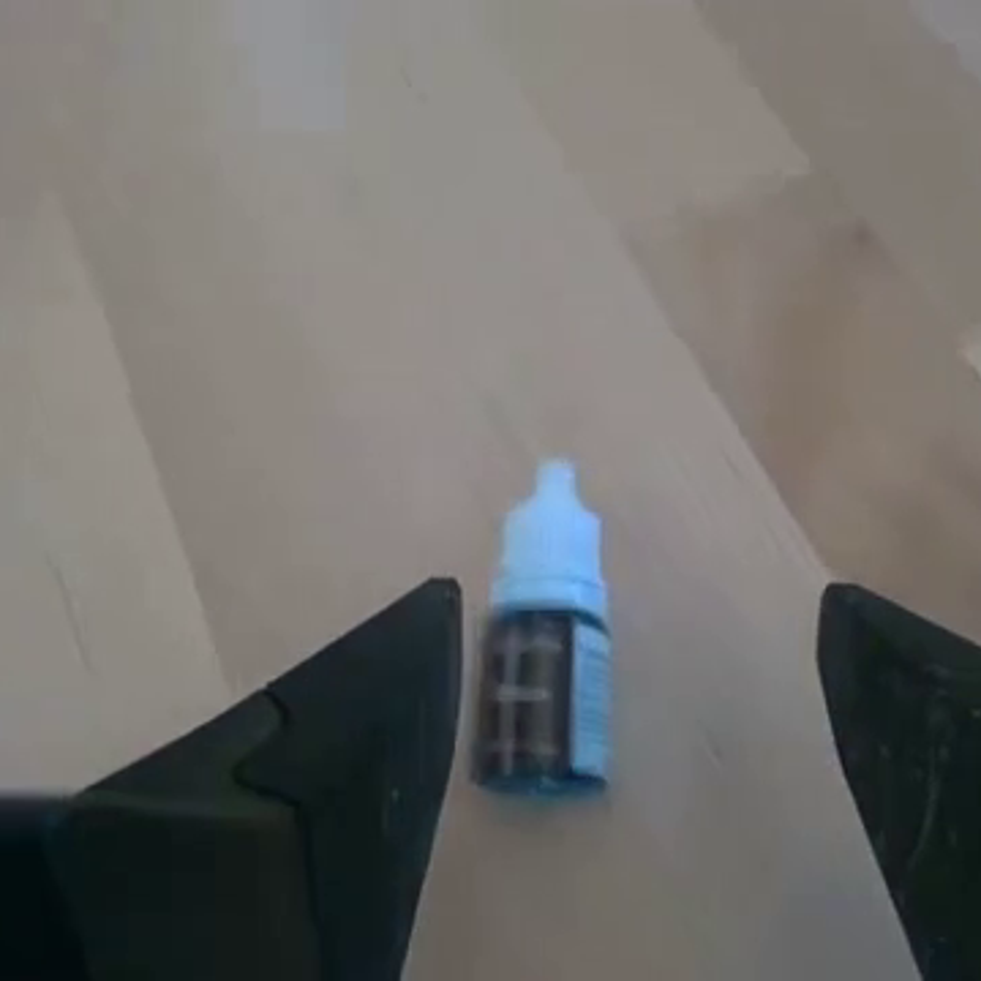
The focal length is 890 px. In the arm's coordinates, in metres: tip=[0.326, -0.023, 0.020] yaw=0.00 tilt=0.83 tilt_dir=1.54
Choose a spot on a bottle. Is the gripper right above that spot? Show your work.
Bottle: pixel (543, 734)
Where the gripper would land: (622, 695)
Offset right in the picture ≈ -0.012 m
Offset up in the picture ≈ -0.010 m
Picture right, in the arm's axes = (cos(yaw), sin(yaw)) = (cos(0.00), sin(0.00)) = (1.000, 0.000)
Picture up, in the arm's axes = (-sin(yaw), cos(yaw)) = (0.000, 1.000)
Move = offset right × picture right + offset up × picture up = -0.012 × (1.000, 0.000) + (-0.010) × (0.000, 1.000) = (-0.012, -0.010) m
Goal = tip + move = (0.326, -0.023) + (-0.012, -0.010) = (0.314, -0.033) m
Length of the move = √((-0.012)² + (-0.010)²) = 0.016 m
Lined up (within 0.02 m)? 0.016 < 0.02, so yes
